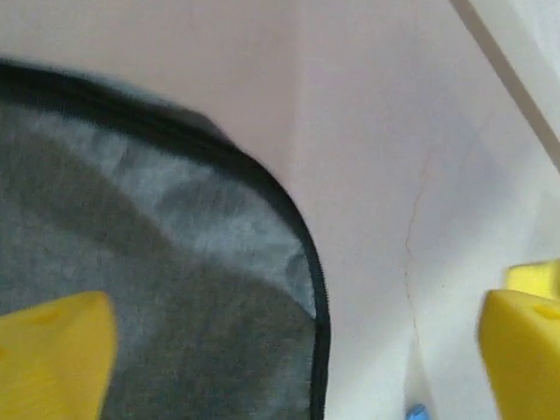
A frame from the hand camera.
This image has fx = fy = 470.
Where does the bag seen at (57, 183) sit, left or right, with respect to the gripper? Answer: left
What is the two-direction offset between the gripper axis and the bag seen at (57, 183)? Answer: 12.0 cm to the left and 4.9 cm down
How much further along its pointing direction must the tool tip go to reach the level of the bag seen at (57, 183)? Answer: 13.3 cm
